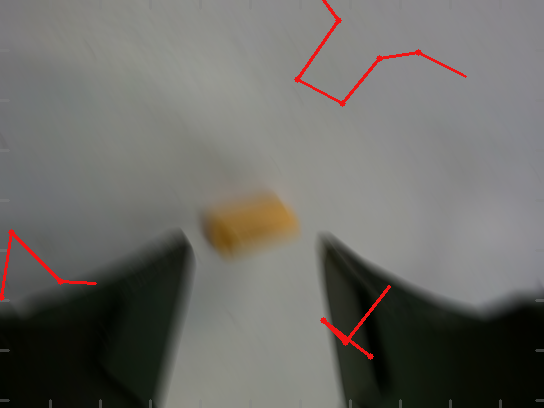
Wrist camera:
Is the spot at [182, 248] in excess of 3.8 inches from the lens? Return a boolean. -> true
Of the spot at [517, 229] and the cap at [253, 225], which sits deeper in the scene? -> spot at [517, 229]
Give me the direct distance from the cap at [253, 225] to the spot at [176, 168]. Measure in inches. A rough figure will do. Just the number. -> 2
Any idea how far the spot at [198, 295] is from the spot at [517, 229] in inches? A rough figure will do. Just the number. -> 16
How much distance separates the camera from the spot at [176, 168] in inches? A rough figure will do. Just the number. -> 6
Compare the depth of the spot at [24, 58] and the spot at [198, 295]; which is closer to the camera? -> spot at [24, 58]
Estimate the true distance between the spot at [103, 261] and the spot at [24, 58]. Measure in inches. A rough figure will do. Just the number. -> 3
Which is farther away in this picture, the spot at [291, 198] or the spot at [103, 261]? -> spot at [291, 198]
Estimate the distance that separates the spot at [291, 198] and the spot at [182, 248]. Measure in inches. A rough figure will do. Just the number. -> 3
